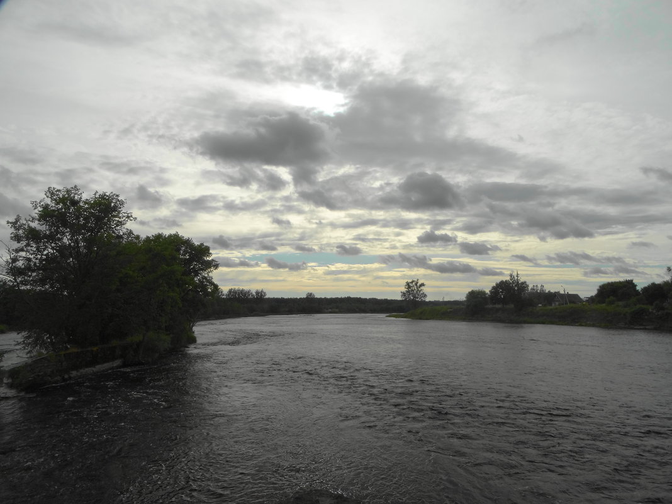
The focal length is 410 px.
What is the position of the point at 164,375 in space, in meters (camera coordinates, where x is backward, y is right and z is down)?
(-30.73, -12.96, 9.37)

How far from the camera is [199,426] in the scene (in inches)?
680

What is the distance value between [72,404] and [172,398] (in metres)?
4.78

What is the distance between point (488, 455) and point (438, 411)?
19.1 feet

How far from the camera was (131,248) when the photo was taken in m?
39.8

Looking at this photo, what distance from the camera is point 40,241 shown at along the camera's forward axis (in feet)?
99.2

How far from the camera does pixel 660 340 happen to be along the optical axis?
5656 cm

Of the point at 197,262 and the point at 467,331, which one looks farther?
the point at 467,331

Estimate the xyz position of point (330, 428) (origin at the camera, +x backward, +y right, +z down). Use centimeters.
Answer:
(-1689, -22, 734)

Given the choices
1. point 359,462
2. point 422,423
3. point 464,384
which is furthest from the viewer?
point 464,384

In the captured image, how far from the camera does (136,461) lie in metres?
13.3

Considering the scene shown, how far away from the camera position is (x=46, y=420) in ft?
59.2

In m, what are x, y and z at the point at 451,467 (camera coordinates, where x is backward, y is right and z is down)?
(-12.87, 3.65, 6.83)

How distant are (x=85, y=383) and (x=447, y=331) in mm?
64988

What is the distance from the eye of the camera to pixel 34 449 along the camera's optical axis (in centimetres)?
1442

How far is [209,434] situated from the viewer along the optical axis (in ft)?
53.0

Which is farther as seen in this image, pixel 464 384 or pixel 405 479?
pixel 464 384

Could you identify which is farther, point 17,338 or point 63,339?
point 17,338

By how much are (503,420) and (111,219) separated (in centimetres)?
3252

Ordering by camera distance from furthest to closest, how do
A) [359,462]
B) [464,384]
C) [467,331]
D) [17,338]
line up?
[467,331] → [17,338] → [464,384] → [359,462]

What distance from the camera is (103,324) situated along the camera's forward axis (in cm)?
3409

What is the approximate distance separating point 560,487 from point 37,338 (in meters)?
32.6

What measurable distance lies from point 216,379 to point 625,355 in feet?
130
